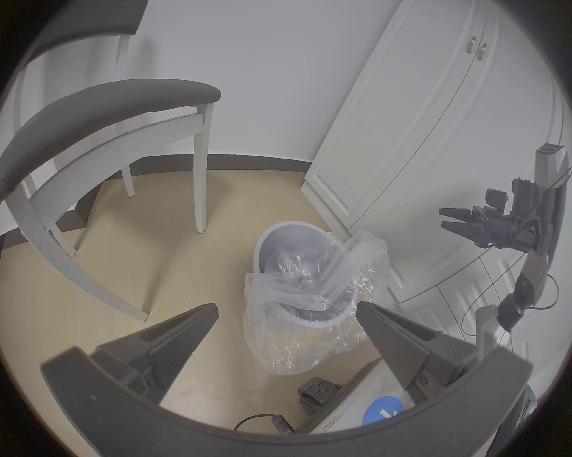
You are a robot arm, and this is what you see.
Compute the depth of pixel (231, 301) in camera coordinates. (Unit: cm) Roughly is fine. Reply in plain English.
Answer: Maybe 41 cm.
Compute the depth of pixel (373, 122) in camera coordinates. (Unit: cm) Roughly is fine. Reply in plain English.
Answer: Maybe 49 cm.
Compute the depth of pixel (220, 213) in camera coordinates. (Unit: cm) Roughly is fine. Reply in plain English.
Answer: Maybe 59 cm.
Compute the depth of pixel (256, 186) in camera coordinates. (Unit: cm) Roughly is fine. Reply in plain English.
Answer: Maybe 80 cm.
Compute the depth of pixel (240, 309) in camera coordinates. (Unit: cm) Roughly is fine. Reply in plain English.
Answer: Maybe 40 cm.
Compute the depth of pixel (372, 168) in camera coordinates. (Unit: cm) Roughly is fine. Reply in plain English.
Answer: Maybe 54 cm.
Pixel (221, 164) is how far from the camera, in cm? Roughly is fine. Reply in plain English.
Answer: Roughly 76 cm from the viewpoint.
